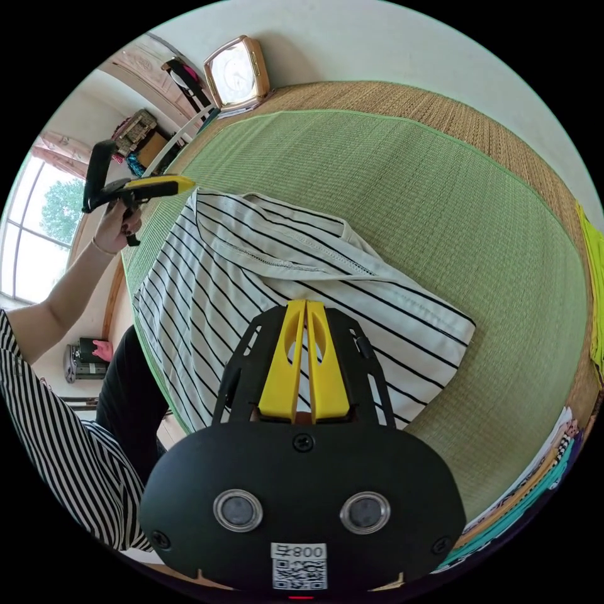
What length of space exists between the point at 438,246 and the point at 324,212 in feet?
0.493

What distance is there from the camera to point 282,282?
206mm

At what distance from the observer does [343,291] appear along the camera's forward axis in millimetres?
179

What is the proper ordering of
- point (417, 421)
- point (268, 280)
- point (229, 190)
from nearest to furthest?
point (417, 421) → point (268, 280) → point (229, 190)

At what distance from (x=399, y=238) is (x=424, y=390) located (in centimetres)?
16.4

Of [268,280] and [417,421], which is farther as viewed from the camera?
[268,280]

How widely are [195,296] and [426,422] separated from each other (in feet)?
1.169

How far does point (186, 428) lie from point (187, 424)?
0.028 metres

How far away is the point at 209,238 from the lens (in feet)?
0.906

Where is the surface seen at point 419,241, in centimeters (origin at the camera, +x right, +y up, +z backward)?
(13.7, 7.7, -16.8)

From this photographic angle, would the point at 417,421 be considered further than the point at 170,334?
No

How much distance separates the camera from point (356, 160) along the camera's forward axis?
0.211m

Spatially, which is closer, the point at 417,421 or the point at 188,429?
the point at 417,421

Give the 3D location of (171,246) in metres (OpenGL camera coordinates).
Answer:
(-0.298, 0.140, -0.324)

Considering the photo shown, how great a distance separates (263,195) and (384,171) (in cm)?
19.5

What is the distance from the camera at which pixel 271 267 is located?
21.5cm

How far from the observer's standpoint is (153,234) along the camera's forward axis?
423mm

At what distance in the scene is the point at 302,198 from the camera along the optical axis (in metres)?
0.232

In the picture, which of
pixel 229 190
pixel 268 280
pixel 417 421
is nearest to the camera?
pixel 417 421

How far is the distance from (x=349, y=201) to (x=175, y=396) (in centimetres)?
41.0

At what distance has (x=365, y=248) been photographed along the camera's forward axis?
18.5 centimetres

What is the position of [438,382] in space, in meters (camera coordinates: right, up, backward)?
(0.129, -0.070, -0.128)

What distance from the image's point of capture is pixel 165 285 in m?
0.304
